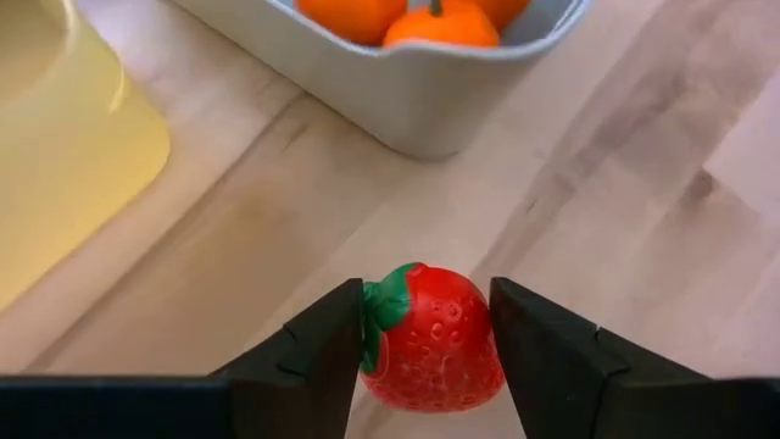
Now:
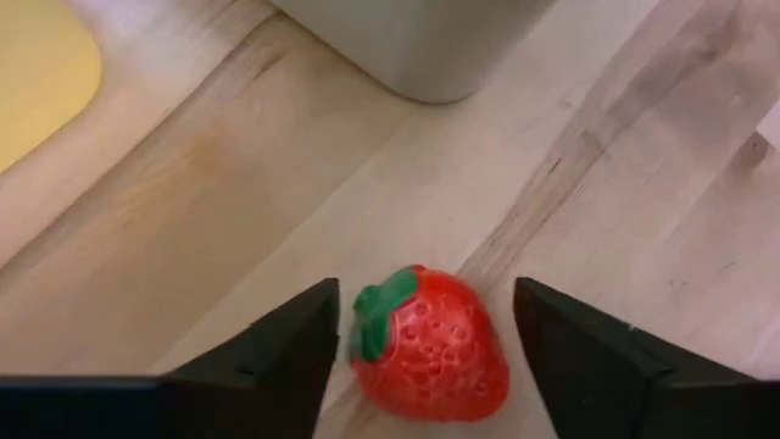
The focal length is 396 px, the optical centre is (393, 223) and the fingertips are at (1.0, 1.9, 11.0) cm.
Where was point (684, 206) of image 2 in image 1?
[644, 234]
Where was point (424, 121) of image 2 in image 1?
[423, 173]
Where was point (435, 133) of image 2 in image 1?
[432, 182]
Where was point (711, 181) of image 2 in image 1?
[665, 211]
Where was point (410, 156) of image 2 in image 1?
[412, 202]
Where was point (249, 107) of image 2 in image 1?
[282, 169]
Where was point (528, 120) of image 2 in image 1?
[508, 168]
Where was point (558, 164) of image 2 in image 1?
[535, 203]
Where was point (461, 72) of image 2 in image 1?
[450, 132]
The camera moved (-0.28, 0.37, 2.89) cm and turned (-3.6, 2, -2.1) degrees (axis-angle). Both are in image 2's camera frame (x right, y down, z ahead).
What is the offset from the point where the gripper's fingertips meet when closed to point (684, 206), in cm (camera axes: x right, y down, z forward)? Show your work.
Match in image 1: (644, 234)
Lens distortion: small
With the camera's turn undone = (644, 234) rotated by (3.6, -2, 2.1) degrees = (625, 218)
Parallax in x = 625 - 684 = -59 px
Pixels from centre = 625 - 393 = 232 px
Depth = (focal length * move right - pixels from centre * move ahead) / parallax = (396 * (-0.28) - 232 * 2.89) / (-59) = (-110.88 - 670.48) / (-59) = -781.36 / (-59) = 13.2 cm
Right of the camera = (x - centre x) * depth / focal length = (684 - 393) * 13.2 / 396 = 9.7 cm
Down from the camera = (y - centre y) * depth / focal length = (206 - 223) * 13.2 / 396 = -0.6 cm
Offset = (right, down, depth) - fingertips = (9.7, -0.6, 13.2) - (1.0, 1.9, 11.0) = (8.7, -2.5, 2.2) cm
Between the fingers? no
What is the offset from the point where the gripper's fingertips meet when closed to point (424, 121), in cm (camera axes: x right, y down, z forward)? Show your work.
Match in image 1: (423, 173)
Lens distortion: small
With the camera's turn undone = (423, 173) rotated by (3.6, -2, 2.1) degrees = (412, 149)
Parallax in y = 149 - 121 = 28 px
Pixels from centre = 149 - 223 = -74 px
Depth = (focal length * move down - pixels from centre * move ahead) / parallax = (396 * 0.37 - (-74) * 2.89) / 28 = (146.52 - (-213.86)) / 28 = 360.38 / 28 = 12.9 cm
Right of the camera = (x - centre x) * depth / focal length = (424 - 393) * 12.9 / 396 = 1.0 cm
Down from the camera = (y - centre y) * depth / focal length = (121 - 223) * 12.9 / 396 = -3.3 cm
Offset = (right, down, depth) - fingertips = (1.0, -3.3, 12.9) - (1.0, 1.9, 11.0) = (0.0, -5.2, 1.9) cm
Between the fingers? no
